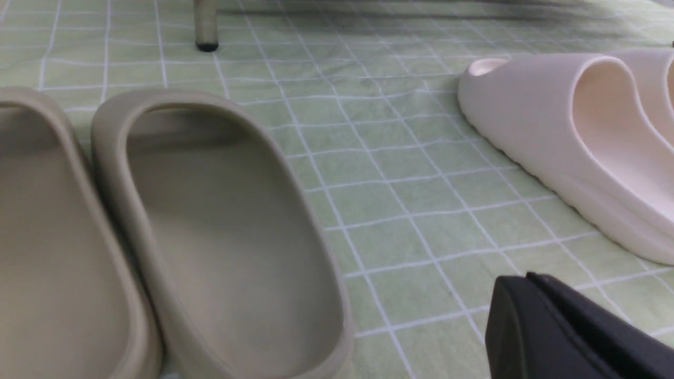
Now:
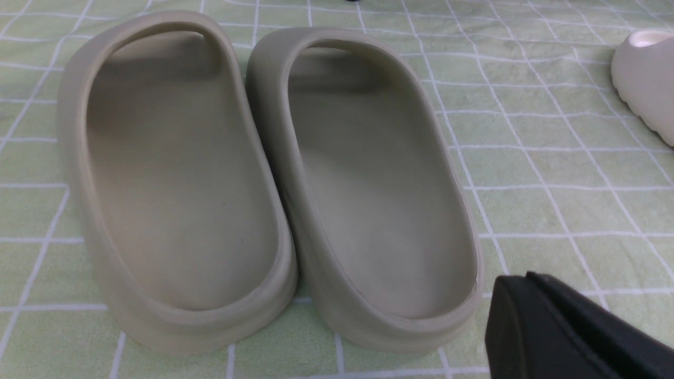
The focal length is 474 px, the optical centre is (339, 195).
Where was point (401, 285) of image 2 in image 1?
[272, 344]
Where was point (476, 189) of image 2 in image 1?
[346, 228]
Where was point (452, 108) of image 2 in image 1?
[317, 149]
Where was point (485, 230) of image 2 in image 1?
[357, 268]
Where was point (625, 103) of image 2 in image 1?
[473, 127]
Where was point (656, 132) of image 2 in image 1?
[502, 151]
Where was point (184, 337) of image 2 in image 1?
out of view
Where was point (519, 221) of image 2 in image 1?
[388, 253]
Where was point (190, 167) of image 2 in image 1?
[27, 253]
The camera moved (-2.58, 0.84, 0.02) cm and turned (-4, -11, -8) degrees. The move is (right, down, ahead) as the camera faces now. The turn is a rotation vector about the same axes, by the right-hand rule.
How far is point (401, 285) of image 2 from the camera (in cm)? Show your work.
Match in image 1: (272, 344)
Lens distortion: small
With the camera's turn undone = (272, 344) rotated by (4, 11, 8) degrees = (346, 303)
Disparity in x = 346 - 401 = -55 px
Pixels from centre = 346 - 339 = 7 px
Depth = (focal length · move right - pixels from centre · move ahead) / disparity = (474 · (-2.58) - 7 · 0.02) / (-55) = (-1222.92 - 0.14) / (-55) = -1223.06 / (-55) = 22.2 cm
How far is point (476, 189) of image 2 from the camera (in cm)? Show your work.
Match in image 1: (346, 228)
Lens distortion: small
With the camera's turn undone = (346, 228) rotated by (4, 11, 8) degrees = (436, 202)
Disparity in x = 436 - 476 = -40 px
Pixels from centre = 436 - 339 = 97 px
Depth = (focal length · move right - pixels from centre · move ahead) / disparity = (474 · (-2.58) - 97 · 0.02) / (-40) = (-1222.92 - 1.94) / (-40) = -1224.86 / (-40) = 30.6 cm
